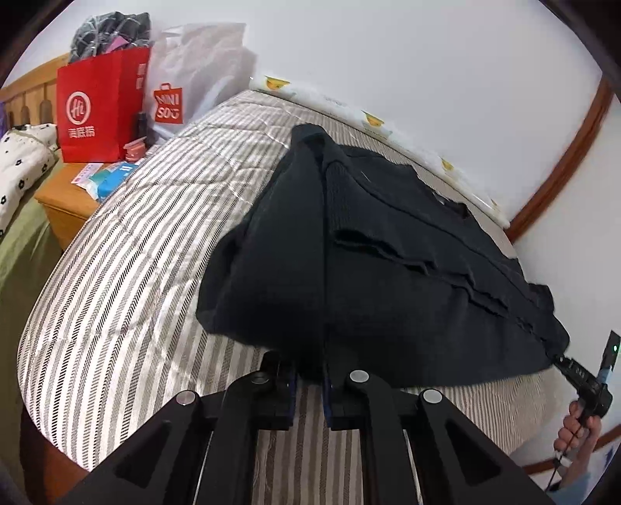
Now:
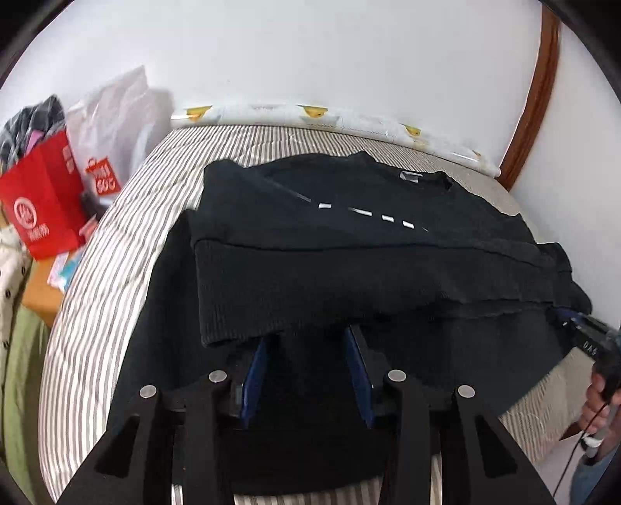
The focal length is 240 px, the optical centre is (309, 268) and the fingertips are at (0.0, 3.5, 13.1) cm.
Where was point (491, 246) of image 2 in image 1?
[496, 261]
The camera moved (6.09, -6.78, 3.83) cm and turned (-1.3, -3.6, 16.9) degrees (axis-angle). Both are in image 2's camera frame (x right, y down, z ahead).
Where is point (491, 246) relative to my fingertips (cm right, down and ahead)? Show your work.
In image 1: (496, 261)
Lens distortion: too large to triangulate
Estimated depth ≈ 19.6 cm
Right of the camera ≈ 19.1 cm
Down from the camera ≈ -2.3 cm
From the fingertips = (right, down, depth) - fingertips = (19.1, -2.3, 19.6) - (0.0, 3.5, 13.1) = (19.1, -5.8, 6.5) cm
Between the fingers? no
